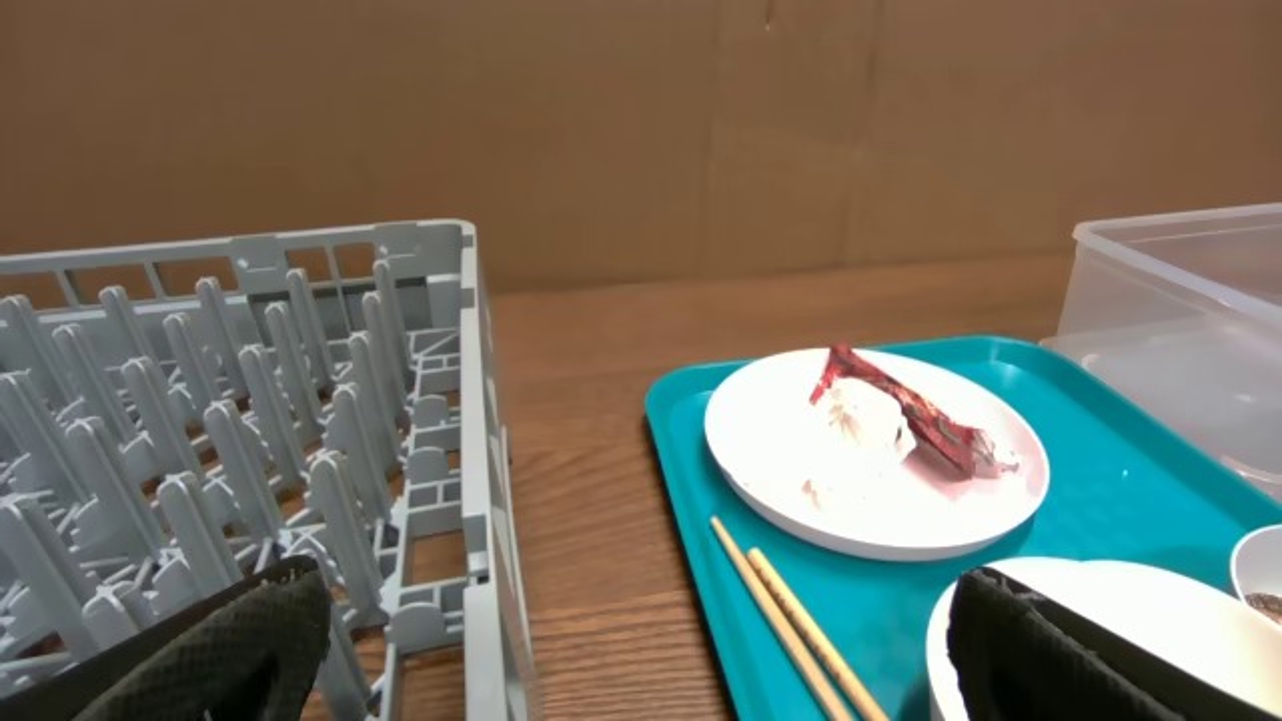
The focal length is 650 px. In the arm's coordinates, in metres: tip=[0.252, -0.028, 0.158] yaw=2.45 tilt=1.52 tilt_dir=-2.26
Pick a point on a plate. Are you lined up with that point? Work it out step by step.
Plate: at (928, 517)
Going straight down, the gripper lands: below the picture
Error right in the picture ≈ 0.149 m
Error up in the picture ≈ 0.187 m
Picture right, in the arm's axes = (cos(yaw), sin(yaw)) = (cos(2.45), sin(2.45)) = (-0.770, 0.638)
Picture up, in the arm's axes = (-sin(yaw), cos(yaw)) = (-0.638, -0.770)
Move = error right * picture right + error up * picture up = 0.149 * (-0.770, 0.638) + 0.187 * (-0.638, -0.770) = (-0.234, -0.049) m
New position = tip + move = (0.252, -0.028) + (-0.234, -0.049) = (0.018, -0.077) m
Distance to move = sqrt((-0.234)^2 + (-0.049)^2) = 0.239 m
Lined up (within 0.02 m)? 0.239 >= 0.02, so no
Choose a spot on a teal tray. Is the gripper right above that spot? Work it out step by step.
Teal tray: at (1146, 503)
Going straight down, the gripper lands: below the picture
Error right in the picture ≈ 0.275 m
Error up in the picture ≈ 0.202 m
Picture right, in the arm's axes = (cos(yaw), sin(yaw)) = (cos(2.45), sin(2.45)) = (-0.770, 0.638)
Picture up, in the arm's axes = (-sin(yaw), cos(yaw)) = (-0.638, -0.770)
Move = error right * picture right + error up * picture up = 0.275 * (-0.770, 0.638) + 0.202 * (-0.638, -0.770) = (-0.341, 0.020) m
New position = tip + move = (0.252, -0.028) + (-0.341, 0.020) = (-0.089, -0.008) m
Distance to move = sqrt((-0.341)^2 + 0.020^2) = 0.342 m
Lined up (within 0.02 m)? 0.342 >= 0.02, so no
